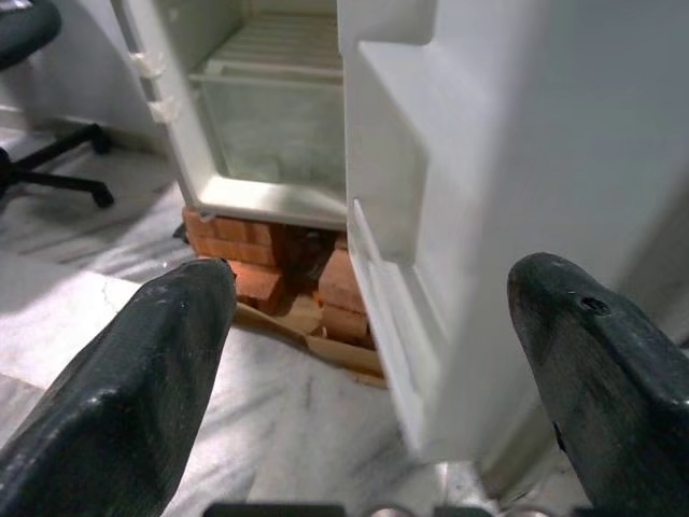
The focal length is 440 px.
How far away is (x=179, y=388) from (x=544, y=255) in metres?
0.08

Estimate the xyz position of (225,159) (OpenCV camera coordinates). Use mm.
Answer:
(-248, -202, 898)

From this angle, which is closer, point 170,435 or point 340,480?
point 170,435

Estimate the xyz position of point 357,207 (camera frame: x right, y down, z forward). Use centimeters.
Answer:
(1.4, -6.3, 54.5)

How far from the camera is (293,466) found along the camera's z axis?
777 mm

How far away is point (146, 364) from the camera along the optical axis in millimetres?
61

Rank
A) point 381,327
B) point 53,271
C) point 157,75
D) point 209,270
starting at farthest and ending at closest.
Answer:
1. point 53,271
2. point 157,75
3. point 381,327
4. point 209,270

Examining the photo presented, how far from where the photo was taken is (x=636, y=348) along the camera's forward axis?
0.208 ft

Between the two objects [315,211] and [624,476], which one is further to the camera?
[315,211]

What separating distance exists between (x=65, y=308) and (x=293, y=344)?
55.0 cm

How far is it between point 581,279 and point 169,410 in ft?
0.25

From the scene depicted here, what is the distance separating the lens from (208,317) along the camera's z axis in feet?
0.27

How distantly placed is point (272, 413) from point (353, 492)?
0.21 meters

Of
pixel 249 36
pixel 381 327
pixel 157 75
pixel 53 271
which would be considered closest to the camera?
pixel 381 327

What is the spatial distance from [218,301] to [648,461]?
76 mm

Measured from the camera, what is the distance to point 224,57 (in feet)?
2.49

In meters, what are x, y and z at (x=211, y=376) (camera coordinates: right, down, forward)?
(-0.028, 0.024, 0.090)

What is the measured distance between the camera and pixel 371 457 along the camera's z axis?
2.572 ft

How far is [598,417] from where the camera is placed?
0.227 ft

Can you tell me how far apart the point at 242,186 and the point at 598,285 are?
2.887 feet

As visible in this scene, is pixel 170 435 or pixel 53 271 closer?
pixel 170 435

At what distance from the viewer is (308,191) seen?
887 mm

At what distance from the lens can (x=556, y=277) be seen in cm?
8.5
